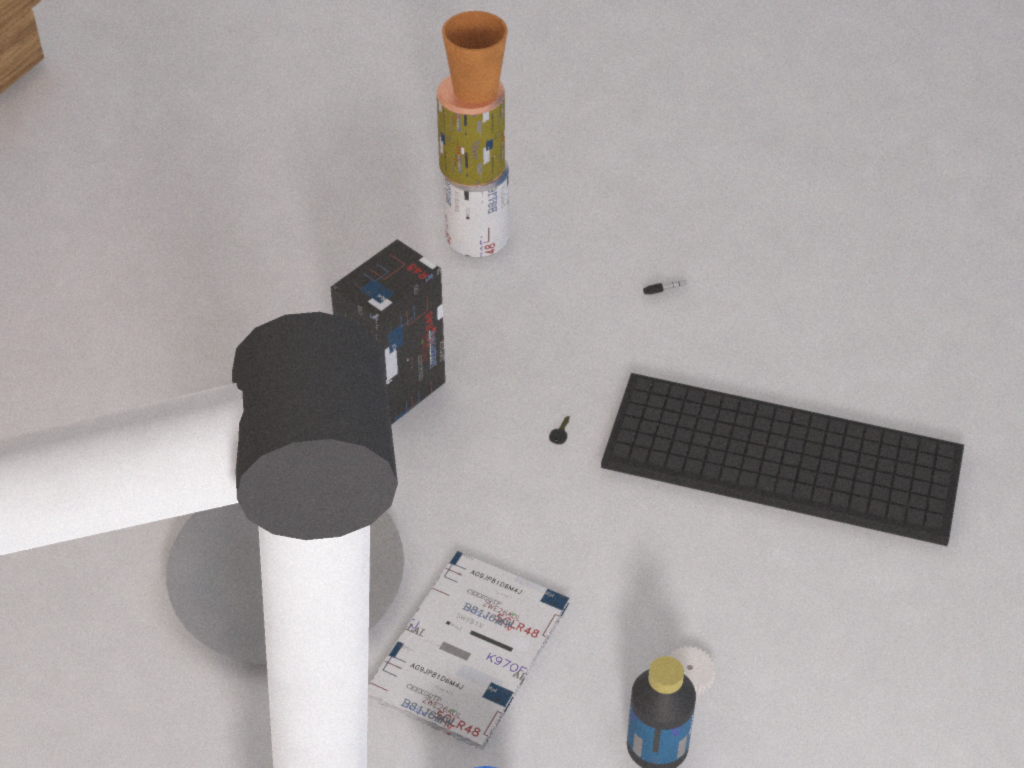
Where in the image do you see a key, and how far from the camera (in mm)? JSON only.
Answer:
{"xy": [559, 433], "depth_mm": 1871}

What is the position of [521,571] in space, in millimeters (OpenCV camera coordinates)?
(9, 186, 1756)

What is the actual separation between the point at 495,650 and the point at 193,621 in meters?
0.29

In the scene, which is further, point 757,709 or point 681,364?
point 681,364

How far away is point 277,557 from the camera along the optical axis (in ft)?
3.66

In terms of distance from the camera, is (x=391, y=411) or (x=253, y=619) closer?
(x=253, y=619)

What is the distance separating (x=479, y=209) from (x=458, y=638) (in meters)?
0.53

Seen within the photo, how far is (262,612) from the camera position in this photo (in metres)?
1.72

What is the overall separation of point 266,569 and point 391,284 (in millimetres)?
674

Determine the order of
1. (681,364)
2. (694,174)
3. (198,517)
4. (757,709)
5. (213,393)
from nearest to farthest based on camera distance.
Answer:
(213,393), (757,709), (198,517), (681,364), (694,174)

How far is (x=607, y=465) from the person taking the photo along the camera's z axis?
1.84m

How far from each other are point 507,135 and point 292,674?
112.5 cm

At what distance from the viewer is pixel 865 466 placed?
71.85 inches

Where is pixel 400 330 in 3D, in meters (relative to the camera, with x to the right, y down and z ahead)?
(-0.113, -0.054, 1.797)

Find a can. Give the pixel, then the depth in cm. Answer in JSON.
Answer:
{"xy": [470, 137], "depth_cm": 191.4}

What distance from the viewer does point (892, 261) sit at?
80.75 inches

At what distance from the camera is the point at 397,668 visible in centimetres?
166.9

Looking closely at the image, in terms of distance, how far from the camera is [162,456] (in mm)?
1046

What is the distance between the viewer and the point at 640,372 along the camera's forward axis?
193.4 centimetres
